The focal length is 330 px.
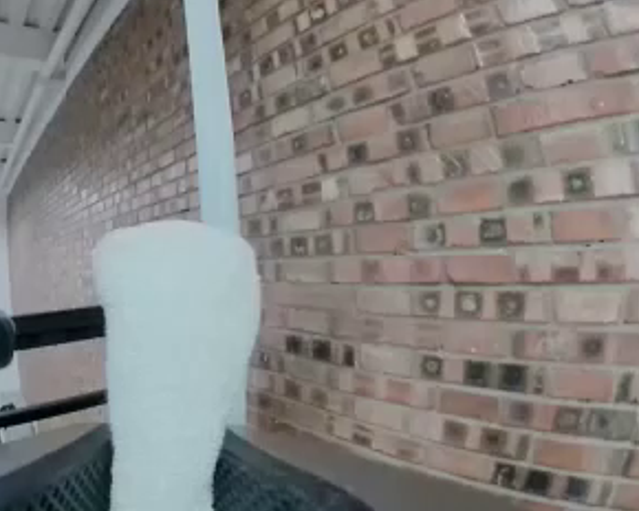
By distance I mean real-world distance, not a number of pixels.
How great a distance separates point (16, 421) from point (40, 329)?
0.22 m

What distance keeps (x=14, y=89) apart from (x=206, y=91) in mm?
2916

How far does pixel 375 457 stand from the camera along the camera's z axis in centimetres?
70.8

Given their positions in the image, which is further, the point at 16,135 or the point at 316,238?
the point at 16,135

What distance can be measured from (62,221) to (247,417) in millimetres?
1854

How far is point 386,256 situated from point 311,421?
43.0 centimetres

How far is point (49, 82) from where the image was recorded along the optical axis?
1675 mm

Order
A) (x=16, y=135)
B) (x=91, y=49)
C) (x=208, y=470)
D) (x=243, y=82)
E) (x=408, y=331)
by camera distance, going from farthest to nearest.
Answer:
(x=16, y=135)
(x=91, y=49)
(x=243, y=82)
(x=408, y=331)
(x=208, y=470)

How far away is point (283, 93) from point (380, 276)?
0.49m

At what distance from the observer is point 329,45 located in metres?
0.73

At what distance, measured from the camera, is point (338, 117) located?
742 millimetres

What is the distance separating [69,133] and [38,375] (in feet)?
8.13

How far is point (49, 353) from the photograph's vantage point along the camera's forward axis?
6.765 feet

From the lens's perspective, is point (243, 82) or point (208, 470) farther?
point (243, 82)

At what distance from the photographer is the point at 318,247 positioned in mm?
779

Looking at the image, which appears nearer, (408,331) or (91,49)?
(408,331)

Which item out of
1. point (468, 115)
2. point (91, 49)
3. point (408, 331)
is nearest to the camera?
point (468, 115)

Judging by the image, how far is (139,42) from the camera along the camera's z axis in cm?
114.8

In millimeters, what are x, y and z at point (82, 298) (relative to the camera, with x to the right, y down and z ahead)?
(-1357, 261, 1597)

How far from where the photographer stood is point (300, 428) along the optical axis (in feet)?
2.65

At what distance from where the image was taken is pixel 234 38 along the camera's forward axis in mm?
867

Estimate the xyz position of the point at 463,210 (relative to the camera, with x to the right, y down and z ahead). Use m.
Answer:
(0.258, -0.078, 0.627)

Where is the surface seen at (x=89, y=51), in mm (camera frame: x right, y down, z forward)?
(-1210, -1242, 1436)
